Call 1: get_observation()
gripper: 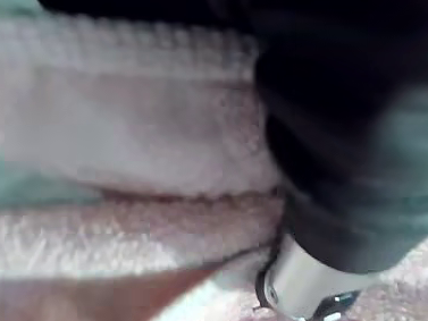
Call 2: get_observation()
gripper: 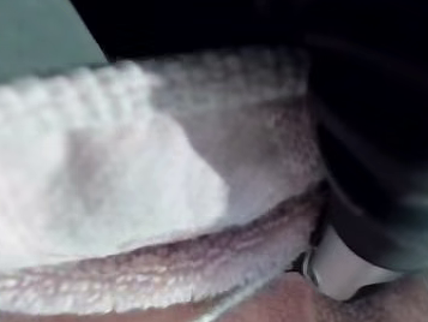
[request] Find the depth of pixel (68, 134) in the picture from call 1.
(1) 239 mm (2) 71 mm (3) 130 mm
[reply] 3
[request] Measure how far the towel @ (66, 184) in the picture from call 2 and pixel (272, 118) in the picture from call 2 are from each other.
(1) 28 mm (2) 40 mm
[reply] 2
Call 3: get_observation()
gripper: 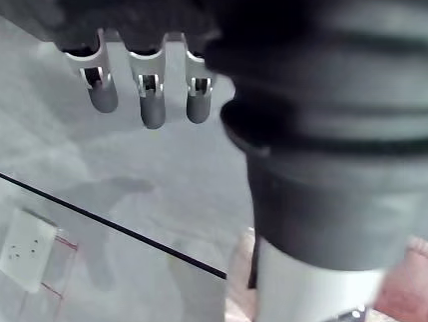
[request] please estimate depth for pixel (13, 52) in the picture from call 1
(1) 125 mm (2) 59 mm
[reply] 1
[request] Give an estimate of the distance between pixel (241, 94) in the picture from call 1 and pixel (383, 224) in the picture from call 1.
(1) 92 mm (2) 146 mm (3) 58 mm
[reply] 3
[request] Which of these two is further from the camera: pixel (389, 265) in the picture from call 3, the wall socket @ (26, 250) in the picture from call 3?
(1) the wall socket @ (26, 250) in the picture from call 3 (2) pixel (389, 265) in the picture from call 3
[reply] 1
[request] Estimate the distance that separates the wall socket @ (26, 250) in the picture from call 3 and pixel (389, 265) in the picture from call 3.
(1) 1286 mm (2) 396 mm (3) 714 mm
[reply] 2
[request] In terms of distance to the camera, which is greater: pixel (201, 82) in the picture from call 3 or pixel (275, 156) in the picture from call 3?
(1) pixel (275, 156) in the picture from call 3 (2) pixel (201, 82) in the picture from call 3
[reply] 2
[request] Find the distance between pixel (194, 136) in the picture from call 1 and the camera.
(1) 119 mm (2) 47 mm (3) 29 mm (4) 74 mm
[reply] 1
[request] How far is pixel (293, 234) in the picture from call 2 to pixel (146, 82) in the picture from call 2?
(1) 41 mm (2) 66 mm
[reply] 1
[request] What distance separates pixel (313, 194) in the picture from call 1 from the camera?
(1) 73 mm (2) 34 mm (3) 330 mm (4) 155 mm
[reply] 1
